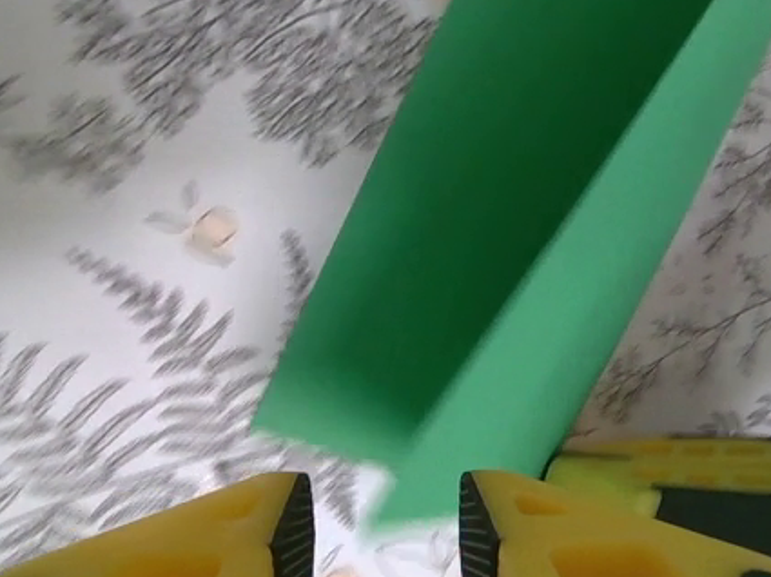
In this image, the green paper seen at (614,15) sits on the gripper's right.
Counting only the direction the gripper points, the green paper seen at (614,15) is ahead of the jaw tips by 11.8 cm.
According to the wrist camera, the green paper seen at (614,15) sits relative to the claw's center line at 4.5 cm up.
